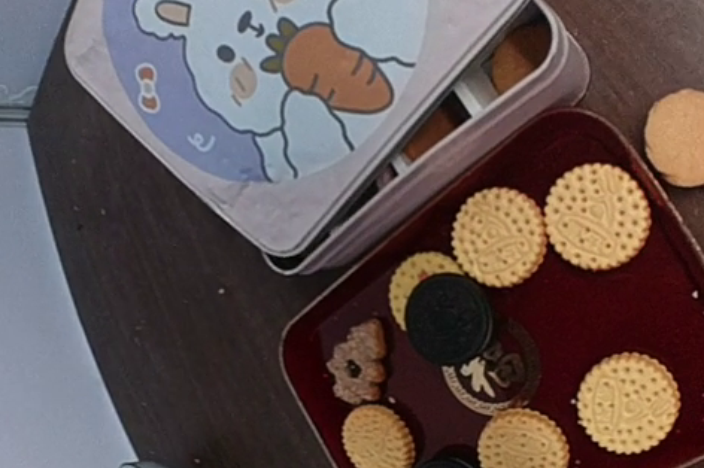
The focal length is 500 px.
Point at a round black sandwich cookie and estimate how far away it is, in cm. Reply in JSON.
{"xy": [451, 321], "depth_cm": 23.9}
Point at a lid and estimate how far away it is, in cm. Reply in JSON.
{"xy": [275, 45], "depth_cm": 19.2}
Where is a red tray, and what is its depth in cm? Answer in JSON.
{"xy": [662, 306], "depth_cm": 20.1}
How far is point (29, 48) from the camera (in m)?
0.594
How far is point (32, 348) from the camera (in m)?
0.521
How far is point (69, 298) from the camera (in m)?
0.594
